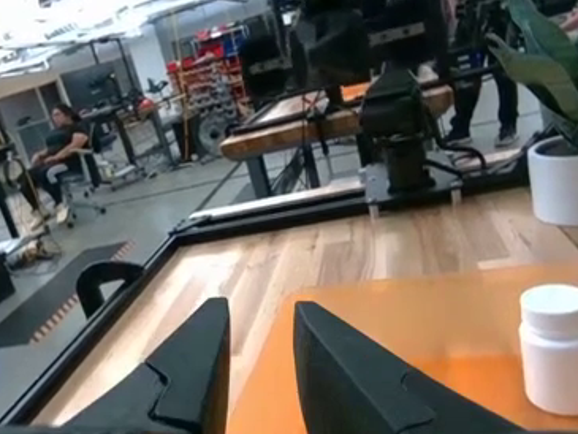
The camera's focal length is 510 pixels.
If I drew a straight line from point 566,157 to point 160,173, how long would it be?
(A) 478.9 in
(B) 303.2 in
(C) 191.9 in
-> (C) 191.9 in
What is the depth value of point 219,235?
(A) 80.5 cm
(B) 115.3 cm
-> (A) 80.5 cm
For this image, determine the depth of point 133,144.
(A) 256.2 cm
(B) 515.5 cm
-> (B) 515.5 cm
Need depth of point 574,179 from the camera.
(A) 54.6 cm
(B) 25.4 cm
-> (A) 54.6 cm
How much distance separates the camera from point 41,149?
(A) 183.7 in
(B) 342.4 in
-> (A) 183.7 in
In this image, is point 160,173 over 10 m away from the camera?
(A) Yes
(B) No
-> (B) No
